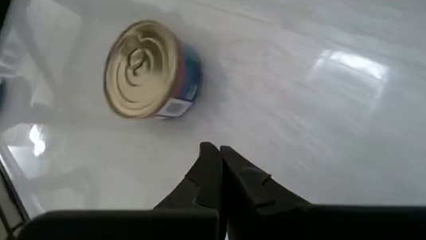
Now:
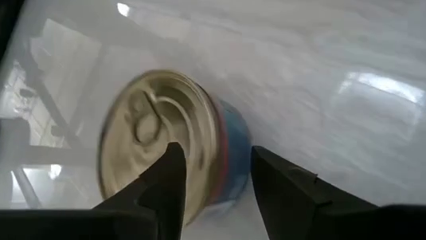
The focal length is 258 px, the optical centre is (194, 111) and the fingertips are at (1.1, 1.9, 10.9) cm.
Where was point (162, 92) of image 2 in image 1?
[148, 34]
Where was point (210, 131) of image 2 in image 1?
[173, 57]
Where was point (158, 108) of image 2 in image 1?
[145, 44]
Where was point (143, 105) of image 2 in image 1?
[134, 44]
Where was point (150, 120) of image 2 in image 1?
[139, 53]
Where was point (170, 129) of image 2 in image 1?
[151, 59]
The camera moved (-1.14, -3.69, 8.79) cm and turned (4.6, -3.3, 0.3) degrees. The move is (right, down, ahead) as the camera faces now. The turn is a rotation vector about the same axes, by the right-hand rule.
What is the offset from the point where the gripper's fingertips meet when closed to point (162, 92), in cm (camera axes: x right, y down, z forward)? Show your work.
Same point in image 1: (148, 34)
Lens distortion: small
With the camera's turn undone = (148, 34) rotated by (-4.6, 3.3, -0.3) degrees = (164, 57)
Parallax in y = 57 - 92 = -35 px
Pixels from centre = 57 - 111 = -54 px
Depth = (focal length · move down - pixels from centre · move ahead) / parallax = (258 · (-3.69) - (-54) · 8.79) / (-35) = (-952.02 - (-474.66)) / (-35) = -477.36 / (-35) = 13.6 cm
Right of the camera = (x - centre x) · depth / focal length = (162 - 194) · 13.6 / 258 = -1.7 cm
Down from the camera = (y - centre y) · depth / focal length = (92 - 111) · 13.6 / 258 = -1.0 cm
From the fingertips = (right, down, depth) - fingertips = (-1.7, -1.0, 13.6) - (1.1, 1.9, 10.9) = (-2.8, -2.9, 2.7) cm
Between the fingers? no
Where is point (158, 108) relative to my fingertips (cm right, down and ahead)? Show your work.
Same point in image 1: (145, 44)
Lens distortion: small
With the camera's turn undone = (145, 44) rotated by (-4.6, 3.3, -0.3) degrees = (161, 66)
Parallax in y = 66 - 108 = -42 px
Pixels from centre = 66 - 111 = -45 px
Depth = (focal length · move down - pixels from centre · move ahead) / parallax = (258 · (-3.69) - (-45) · 8.79) / (-42) = (-952.02 - (-395.55)) / (-42) = -556.47 / (-42) = 13.2 cm
Right of the camera = (x - centre x) · depth / focal length = (158 - 194) · 13.2 / 258 = -1.8 cm
Down from the camera = (y - centre y) · depth / focal length = (108 - 111) · 13.2 / 258 = -0.2 cm
From the fingertips = (right, down, depth) - fingertips = (-1.8, -0.2, 13.2) - (1.1, 1.9, 10.9) = (-2.9, -2.1, 2.3) cm
Between the fingers? no
